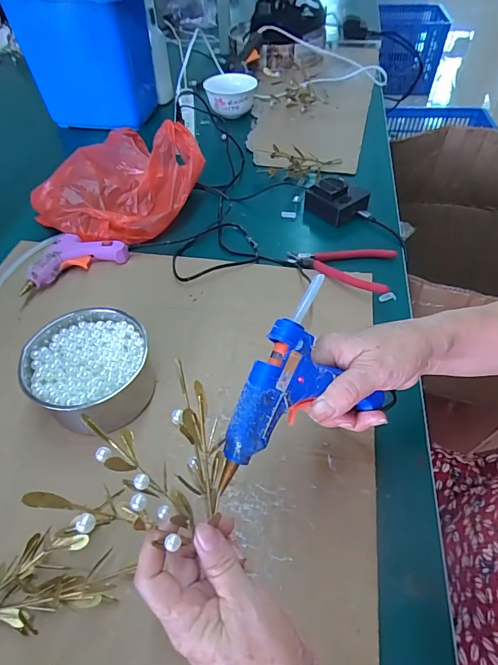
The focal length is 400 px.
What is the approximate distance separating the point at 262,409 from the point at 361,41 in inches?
52.35

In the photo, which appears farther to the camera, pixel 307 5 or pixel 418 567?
pixel 307 5

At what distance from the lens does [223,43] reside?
1286 mm

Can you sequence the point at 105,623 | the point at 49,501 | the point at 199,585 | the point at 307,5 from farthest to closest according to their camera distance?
the point at 307,5 → the point at 105,623 → the point at 199,585 → the point at 49,501

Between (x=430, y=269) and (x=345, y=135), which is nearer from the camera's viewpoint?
(x=345, y=135)

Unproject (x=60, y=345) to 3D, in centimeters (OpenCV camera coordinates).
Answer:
(-19.6, 1.4, 41.5)

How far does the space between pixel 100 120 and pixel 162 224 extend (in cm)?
53.5

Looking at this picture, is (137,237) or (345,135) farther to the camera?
(345,135)

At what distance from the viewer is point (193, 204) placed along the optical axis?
664 millimetres

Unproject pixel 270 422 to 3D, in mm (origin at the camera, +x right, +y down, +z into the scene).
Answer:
(14, 60, 266)

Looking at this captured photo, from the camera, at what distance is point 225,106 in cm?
86.7

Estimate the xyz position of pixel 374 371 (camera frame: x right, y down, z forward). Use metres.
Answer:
(0.088, 0.027, 0.278)

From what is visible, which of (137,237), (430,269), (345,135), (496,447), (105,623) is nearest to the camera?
(105,623)

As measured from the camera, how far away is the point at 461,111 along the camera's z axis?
1.648 metres

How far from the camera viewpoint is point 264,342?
0.470m

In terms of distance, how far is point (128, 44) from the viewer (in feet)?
2.712

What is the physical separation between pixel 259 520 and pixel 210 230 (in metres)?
0.431

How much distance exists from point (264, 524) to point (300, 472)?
56 mm

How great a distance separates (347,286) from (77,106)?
2.639ft

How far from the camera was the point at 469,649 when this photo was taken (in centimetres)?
31.3

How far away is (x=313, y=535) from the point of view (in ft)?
1.098

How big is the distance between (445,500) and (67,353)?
43.9 cm

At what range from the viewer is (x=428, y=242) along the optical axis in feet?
3.385
